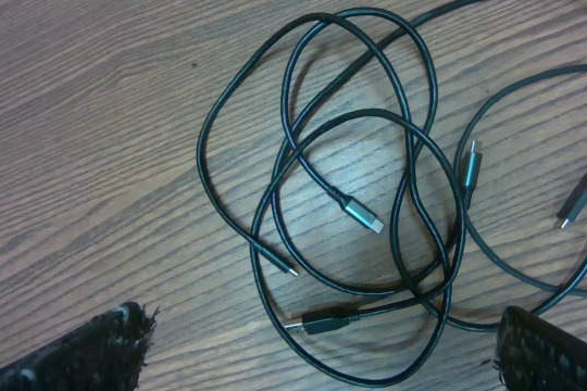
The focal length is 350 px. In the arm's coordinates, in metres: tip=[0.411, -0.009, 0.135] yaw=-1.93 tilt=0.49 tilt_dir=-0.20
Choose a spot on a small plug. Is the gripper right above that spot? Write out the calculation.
Small plug: pixel (578, 197)
Where the gripper would land: (347, 256)
Error right in the picture ≈ 0.143 m
Error up in the picture ≈ 0.040 m
Picture right, in the arm's axes = (cos(yaw), sin(yaw)) = (cos(-1.93), sin(-1.93)) = (-0.352, -0.936)
Picture up, in the arm's axes = (-sin(yaw), cos(yaw)) = (0.936, -0.352)
Move = error right * picture right + error up * picture up = 0.143 * (-0.352, -0.936) + 0.040 * (0.936, -0.352) = (-0.013, -0.148) m
Target = tip + move = (0.411, -0.009) + (-0.013, -0.148) = (0.398, -0.157) m
Length of the move = sqrt((-0.013)^2 + (-0.148)^2) = 0.149 m
Lined up (within 0.02 m)? 0.149 >= 0.02, so no
